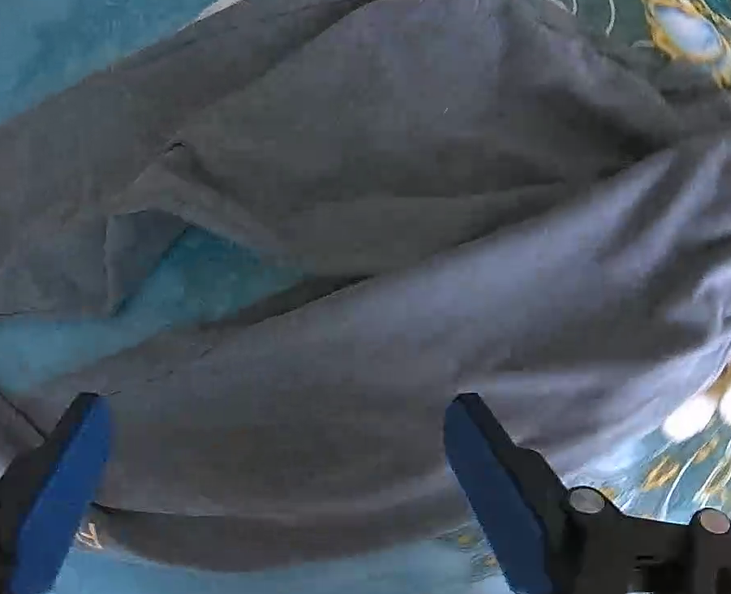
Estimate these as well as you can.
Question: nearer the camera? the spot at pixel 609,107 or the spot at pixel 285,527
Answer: It looks like the spot at pixel 609,107 is nearer.

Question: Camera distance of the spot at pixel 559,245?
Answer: Around 250 mm.

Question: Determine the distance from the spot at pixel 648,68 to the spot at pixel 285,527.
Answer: Close to 382 mm.

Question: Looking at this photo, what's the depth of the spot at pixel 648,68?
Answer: The depth is 270 mm.

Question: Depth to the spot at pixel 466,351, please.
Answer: Around 269 mm.

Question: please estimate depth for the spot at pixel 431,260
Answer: About 258 mm from the camera.

